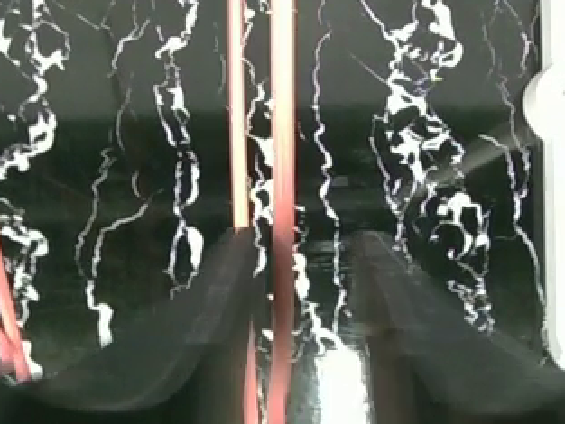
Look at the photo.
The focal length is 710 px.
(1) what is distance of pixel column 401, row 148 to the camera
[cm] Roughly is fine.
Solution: 49
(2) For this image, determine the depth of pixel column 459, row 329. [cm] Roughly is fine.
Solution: 9
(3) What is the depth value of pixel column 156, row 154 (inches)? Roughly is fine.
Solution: 19
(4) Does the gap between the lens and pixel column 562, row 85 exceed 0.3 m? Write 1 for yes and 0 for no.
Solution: 1
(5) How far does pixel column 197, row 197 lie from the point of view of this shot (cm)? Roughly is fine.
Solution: 47
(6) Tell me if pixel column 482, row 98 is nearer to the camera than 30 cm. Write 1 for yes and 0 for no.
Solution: 0
